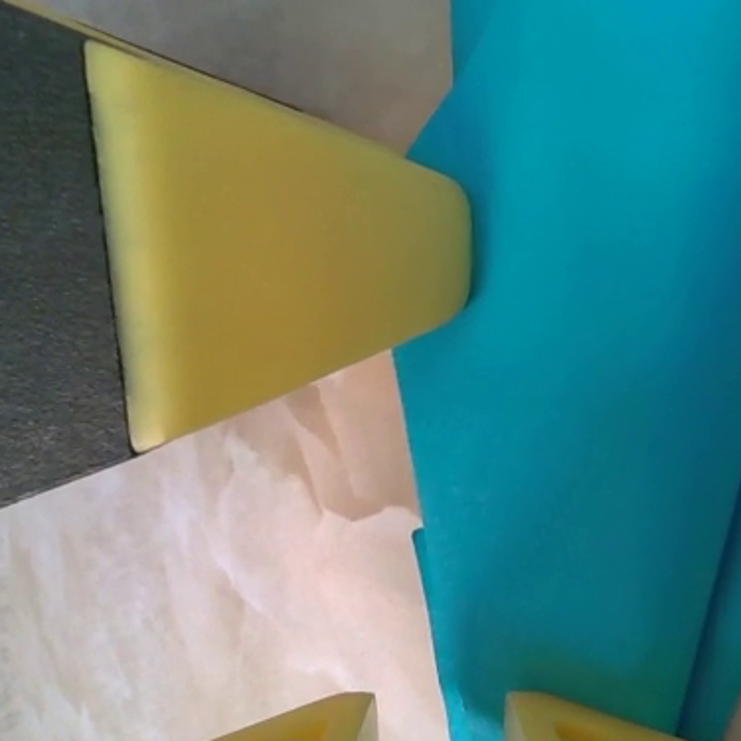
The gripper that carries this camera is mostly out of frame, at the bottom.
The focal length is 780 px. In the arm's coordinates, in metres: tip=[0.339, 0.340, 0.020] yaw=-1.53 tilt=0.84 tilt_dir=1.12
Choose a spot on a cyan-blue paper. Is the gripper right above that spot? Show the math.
Cyan-blue paper: at (633, 125)
Spot straight below the gripper: (499, 702)
Error right in the image ≈ 0.022 m
Error up in the image ≈ 0.067 m
Image right, in the arm's axes = (cos(yaw), sin(yaw)) = (cos(-1.53), sin(-1.53)) = (0.041, -0.999)
Image up, in the arm's axes = (-sin(yaw), cos(yaw)) = (0.999, 0.041)
Move = error right × image right + error up × image up = 0.022 × (0.041, -0.999) + 0.067 × (0.999, 0.041) = (0.068, -0.019) m
Target = tip + move = (0.339, 0.340) + (0.068, -0.019) = (0.407, 0.321) m
Distance to move = √(0.068² + (-0.019)²) = 0.071 m
Lined up (within 0.02 m)? 0.071 ≥ 0.02, so no
